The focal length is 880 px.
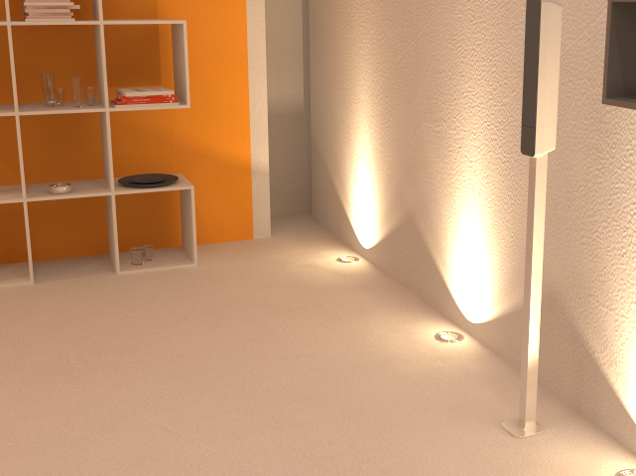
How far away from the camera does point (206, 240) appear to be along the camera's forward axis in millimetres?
4888

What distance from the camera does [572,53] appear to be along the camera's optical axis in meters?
2.66

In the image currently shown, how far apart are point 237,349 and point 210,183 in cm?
159

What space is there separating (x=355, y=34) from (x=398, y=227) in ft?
3.38

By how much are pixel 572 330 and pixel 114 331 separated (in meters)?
1.84

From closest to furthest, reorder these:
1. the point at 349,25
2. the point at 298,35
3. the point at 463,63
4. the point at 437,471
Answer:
the point at 437,471 < the point at 463,63 < the point at 349,25 < the point at 298,35

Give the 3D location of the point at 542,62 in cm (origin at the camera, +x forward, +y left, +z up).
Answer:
(242, -63, 49)

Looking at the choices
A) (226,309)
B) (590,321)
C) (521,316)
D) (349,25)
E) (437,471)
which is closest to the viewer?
(437,471)

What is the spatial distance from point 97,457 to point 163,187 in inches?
75.1

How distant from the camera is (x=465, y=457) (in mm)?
2587

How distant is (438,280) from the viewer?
3752 millimetres

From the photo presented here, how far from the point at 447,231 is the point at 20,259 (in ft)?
7.48

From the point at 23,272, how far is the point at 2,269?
0.43ft

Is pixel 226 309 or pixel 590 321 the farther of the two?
pixel 226 309

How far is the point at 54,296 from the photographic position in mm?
4083

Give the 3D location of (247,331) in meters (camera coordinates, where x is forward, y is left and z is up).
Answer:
(3.60, 0.28, -0.38)

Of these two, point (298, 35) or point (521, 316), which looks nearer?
point (521, 316)

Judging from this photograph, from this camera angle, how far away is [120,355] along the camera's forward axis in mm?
3396

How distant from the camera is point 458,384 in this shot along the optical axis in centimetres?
307

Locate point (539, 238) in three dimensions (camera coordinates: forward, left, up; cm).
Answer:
(258, -66, 0)

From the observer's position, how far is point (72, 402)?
3.02 m

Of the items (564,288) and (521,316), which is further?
(521,316)

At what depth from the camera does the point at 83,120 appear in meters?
4.52
